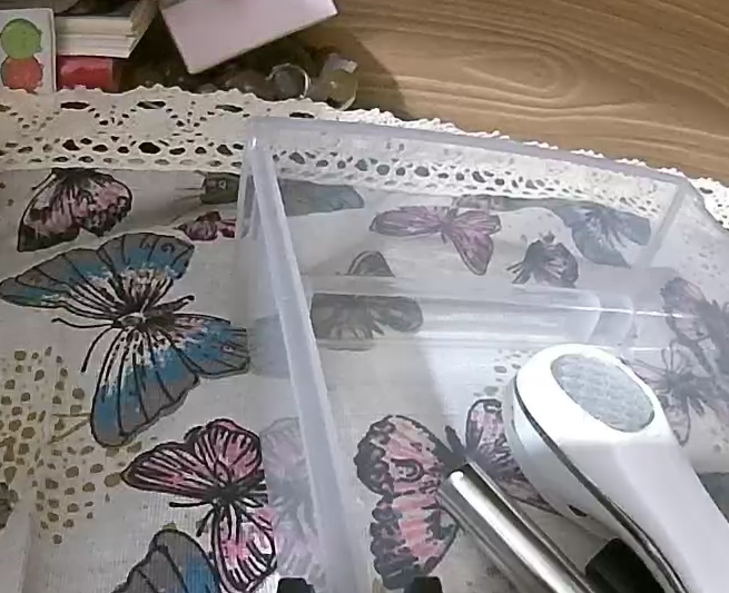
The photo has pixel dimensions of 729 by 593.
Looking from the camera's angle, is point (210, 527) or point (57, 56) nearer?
point (210, 527)

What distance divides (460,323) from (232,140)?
0.396ft

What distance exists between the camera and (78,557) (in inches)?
6.11

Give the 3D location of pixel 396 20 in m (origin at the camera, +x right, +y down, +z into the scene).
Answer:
(0.018, -0.162, 0.375)

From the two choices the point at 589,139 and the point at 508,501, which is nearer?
the point at 508,501

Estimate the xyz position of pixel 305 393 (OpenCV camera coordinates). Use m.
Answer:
(-0.010, 0.017, 0.117)

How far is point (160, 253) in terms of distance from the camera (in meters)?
0.25

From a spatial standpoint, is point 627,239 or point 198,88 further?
point 198,88

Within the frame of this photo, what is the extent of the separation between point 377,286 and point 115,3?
0.16 metres

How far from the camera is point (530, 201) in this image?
22.8 centimetres

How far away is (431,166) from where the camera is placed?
21.3 centimetres

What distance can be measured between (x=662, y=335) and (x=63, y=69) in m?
0.26

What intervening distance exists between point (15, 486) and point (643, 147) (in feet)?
1.45

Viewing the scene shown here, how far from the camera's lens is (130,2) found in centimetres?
24.9

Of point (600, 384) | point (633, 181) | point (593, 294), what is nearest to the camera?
point (600, 384)

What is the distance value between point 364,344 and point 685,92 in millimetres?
341

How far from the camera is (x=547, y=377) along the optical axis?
191mm

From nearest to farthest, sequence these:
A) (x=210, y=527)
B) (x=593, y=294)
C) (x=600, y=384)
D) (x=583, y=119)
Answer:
(x=210, y=527) < (x=600, y=384) < (x=593, y=294) < (x=583, y=119)

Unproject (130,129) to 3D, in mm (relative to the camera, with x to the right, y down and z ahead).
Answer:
(-95, -72, 266)

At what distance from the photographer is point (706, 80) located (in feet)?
1.41

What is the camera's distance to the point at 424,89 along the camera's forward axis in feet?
1.33

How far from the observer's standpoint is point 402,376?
231 mm

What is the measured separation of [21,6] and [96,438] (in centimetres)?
16.6
